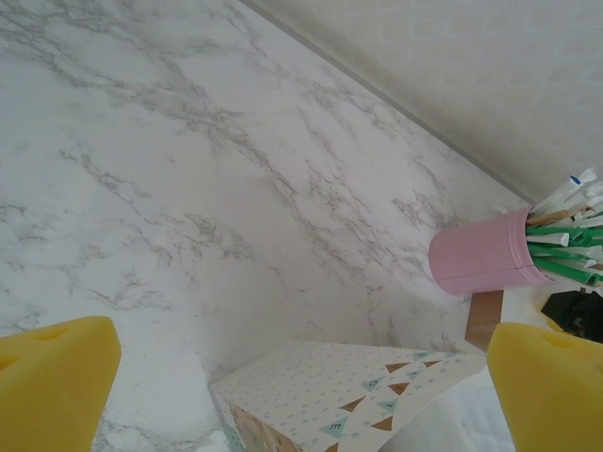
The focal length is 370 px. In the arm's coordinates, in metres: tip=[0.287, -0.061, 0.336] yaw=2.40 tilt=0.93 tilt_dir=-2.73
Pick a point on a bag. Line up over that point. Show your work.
Bag: pixel (349, 396)
Where the gripper would land: (150, 340)
Error right in the image ≈ 0.091 m
Error up in the image ≈ -0.030 m
Image right, in the arm's axes = (cos(yaw), sin(yaw)) = (cos(2.40), sin(2.40)) = (-0.737, 0.675)
Image up, in the arm's axes = (-sin(yaw), cos(yaw)) = (-0.675, -0.737)
Move = error right · image right + error up · image up = 0.091 · (-0.737, 0.675) + (-0.030) · (-0.675, -0.737) = (-0.047, 0.084) m
Goal = tip + move = (0.287, -0.061) + (-0.047, 0.084) = (0.240, 0.023) m
Distance to move = √((-0.047)² + 0.084²) = 0.096 m
Lined up before the move (within 0.02 m)? 0.096 ≥ 0.02, so no
